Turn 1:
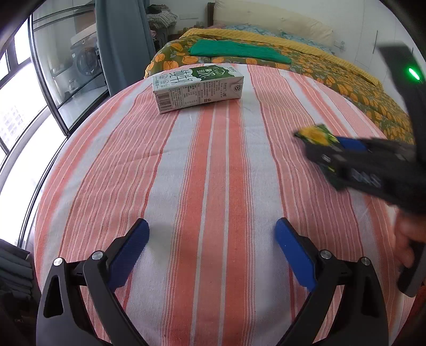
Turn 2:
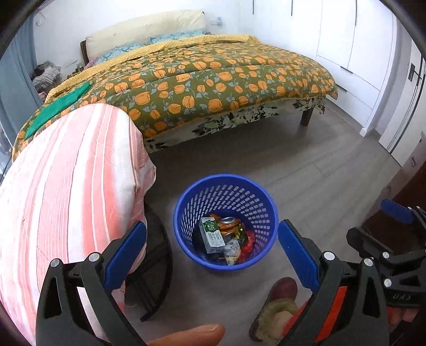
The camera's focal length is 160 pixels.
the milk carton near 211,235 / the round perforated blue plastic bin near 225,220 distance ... 9.9 centimetres
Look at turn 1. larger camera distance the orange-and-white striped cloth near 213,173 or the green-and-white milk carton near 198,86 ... the green-and-white milk carton
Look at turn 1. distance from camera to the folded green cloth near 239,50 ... 42.6 centimetres
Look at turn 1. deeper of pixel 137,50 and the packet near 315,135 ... pixel 137,50
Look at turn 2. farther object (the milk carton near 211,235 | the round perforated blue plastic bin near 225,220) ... the round perforated blue plastic bin
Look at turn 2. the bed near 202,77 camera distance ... 48.5 centimetres
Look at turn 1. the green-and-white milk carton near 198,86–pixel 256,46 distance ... 62.6 centimetres
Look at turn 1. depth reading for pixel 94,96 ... 128.0 centimetres
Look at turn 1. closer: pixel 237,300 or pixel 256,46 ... pixel 237,300
